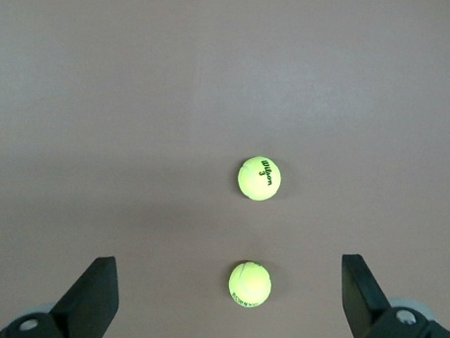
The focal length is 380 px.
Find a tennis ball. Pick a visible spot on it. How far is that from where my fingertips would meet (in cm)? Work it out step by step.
Where the fingertips would meet: at (229, 262), depth ≈ 16.4 cm
Tennis ball: at (260, 175), depth ≈ 58.6 cm
Ahead = object depth - fingertip depth = 58.6 - 16.4 = 42.2 cm
Right of the fingertips ≈ 1.9 cm
Down from the fingertips ≈ 2.0 cm
Straight-line distance = sqrt(ahead^2 + right^2 + down^2) = sqrt(42.2^2 + 1.9^2 + 2.0^2) = 42.3 cm
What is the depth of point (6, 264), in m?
0.62
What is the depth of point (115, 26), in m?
0.62
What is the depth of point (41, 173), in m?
0.62
